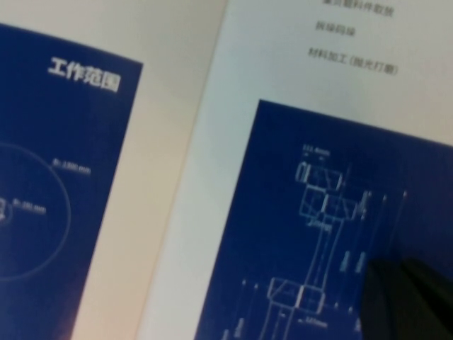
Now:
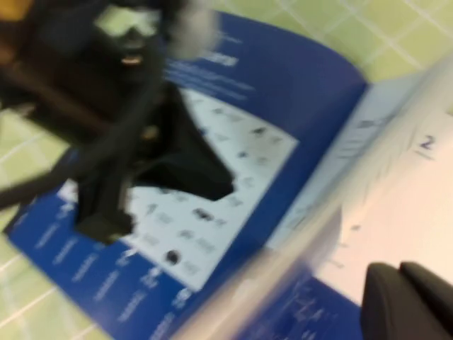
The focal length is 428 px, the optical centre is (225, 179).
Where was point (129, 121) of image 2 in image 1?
moved
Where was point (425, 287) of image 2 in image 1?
on the gripper
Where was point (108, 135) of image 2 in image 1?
moved
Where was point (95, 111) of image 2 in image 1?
moved
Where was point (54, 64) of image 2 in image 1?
moved
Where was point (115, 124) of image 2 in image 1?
moved
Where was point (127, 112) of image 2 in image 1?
moved
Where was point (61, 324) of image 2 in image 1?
out of view
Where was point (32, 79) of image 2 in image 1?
moved
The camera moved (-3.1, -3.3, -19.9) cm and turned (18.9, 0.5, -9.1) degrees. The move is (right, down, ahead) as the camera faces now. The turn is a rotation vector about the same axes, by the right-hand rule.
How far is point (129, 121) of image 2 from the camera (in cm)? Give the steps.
Match in image 1: it moved, so can't triangulate
Depth by eye ≈ 18.9 cm
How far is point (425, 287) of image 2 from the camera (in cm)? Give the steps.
Match in image 1: it moves with the camera, so can't triangulate
Depth by eye ≈ 9.9 cm
